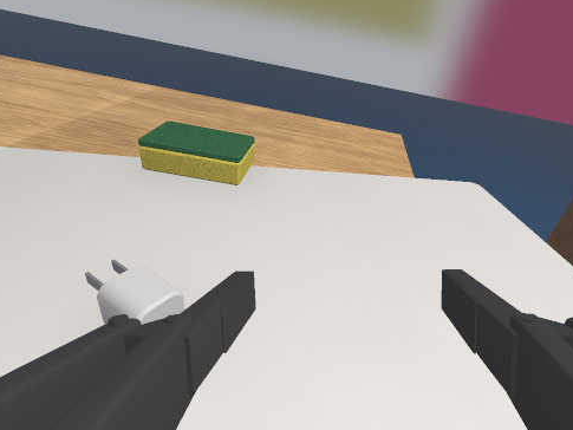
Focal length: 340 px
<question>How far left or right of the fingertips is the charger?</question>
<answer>left: 9.4 centimetres</answer>
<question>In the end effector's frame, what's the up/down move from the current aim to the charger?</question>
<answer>down: 0.5 centimetres</answer>
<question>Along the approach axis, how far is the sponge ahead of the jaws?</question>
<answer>15.4 centimetres</answer>
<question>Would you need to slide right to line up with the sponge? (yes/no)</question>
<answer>no</answer>
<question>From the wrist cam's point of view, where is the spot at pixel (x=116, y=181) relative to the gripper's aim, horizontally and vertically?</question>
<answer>left: 19.1 centimetres, then up: 4.3 centimetres</answer>
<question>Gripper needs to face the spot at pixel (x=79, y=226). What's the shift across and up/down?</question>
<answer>left: 17.9 centimetres, then up: 1.4 centimetres</answer>
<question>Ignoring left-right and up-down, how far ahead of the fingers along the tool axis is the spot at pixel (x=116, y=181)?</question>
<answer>13.7 centimetres</answer>
